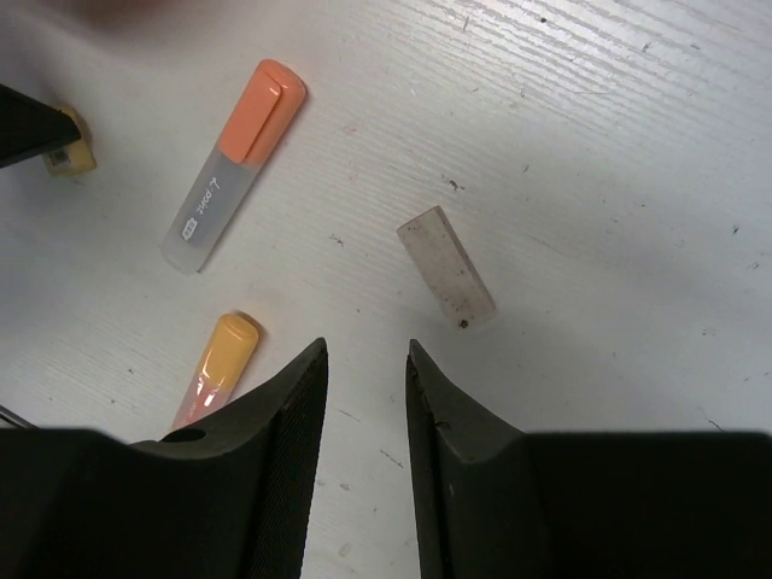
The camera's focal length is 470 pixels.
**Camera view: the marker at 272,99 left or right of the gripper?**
left

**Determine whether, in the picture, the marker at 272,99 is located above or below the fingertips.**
above

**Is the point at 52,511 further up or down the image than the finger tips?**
down

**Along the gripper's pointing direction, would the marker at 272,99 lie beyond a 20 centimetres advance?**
nope

